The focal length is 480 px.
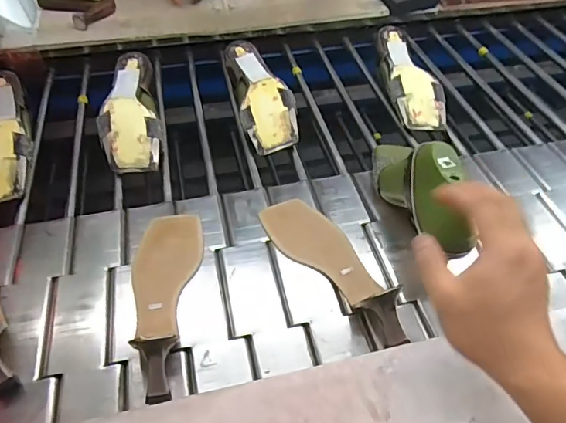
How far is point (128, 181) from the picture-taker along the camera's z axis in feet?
3.316

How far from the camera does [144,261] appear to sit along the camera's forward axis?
1.861 ft

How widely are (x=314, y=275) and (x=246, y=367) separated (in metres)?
0.137

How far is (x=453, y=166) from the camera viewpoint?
1.663ft

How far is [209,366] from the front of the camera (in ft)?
1.608

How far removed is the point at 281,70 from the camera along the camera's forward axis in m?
0.986

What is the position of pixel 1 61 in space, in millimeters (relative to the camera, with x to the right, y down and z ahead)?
(-490, -262, 843)

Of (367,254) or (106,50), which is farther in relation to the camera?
(106,50)

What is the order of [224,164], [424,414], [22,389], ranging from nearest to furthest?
[424,414] < [22,389] < [224,164]

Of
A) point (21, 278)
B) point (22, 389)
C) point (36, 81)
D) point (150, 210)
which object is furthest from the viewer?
point (36, 81)

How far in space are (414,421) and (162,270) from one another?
31.6 centimetres

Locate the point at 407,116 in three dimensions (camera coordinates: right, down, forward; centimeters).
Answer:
(19.6, -14.9, 76.2)

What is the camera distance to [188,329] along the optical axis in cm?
51.8

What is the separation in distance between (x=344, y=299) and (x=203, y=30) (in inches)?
24.30

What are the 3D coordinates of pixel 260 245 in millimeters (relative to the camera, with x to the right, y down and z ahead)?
(-29, 42, 605)

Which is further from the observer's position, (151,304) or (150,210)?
(150,210)

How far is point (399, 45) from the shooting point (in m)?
0.844

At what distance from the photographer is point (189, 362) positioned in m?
0.498

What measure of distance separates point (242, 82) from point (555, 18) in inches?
30.28

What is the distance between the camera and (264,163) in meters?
1.024

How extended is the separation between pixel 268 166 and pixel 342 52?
0.279m

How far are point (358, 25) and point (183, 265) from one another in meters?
0.696
